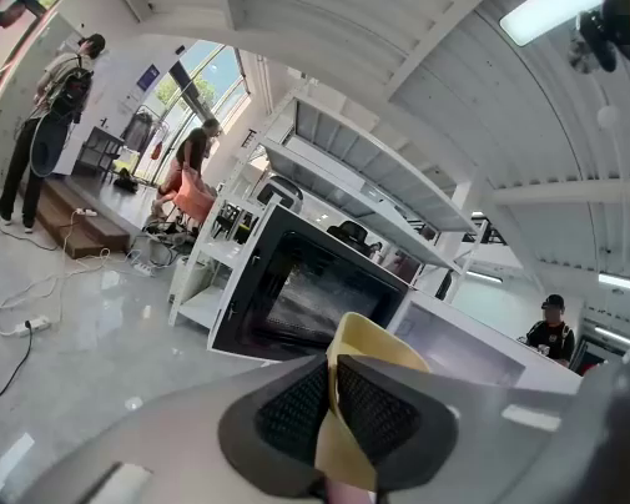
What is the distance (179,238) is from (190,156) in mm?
1280

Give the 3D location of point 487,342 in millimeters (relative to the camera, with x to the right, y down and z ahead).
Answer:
(317, 165, 242)

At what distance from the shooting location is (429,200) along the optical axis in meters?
1.480

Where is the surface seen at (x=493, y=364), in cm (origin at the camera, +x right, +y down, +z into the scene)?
(51.5, 32.6, 35.0)

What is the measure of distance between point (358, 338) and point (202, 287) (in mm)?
1760

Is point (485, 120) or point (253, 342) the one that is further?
point (485, 120)

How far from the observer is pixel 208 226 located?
1.127 m

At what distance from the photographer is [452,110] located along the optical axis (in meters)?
1.430

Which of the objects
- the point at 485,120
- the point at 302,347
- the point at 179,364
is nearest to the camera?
the point at 302,347

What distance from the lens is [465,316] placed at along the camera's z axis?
291 millimetres

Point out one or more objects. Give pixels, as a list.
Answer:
- yellow container (363, 351)

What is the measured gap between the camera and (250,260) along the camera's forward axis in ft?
0.812

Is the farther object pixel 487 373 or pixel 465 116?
pixel 465 116

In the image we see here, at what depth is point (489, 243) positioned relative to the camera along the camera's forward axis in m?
3.238

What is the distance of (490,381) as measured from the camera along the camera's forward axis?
0.334 meters

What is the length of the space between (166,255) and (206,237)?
89.2cm

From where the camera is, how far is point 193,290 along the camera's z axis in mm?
1404

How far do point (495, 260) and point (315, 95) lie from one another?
554.2 cm
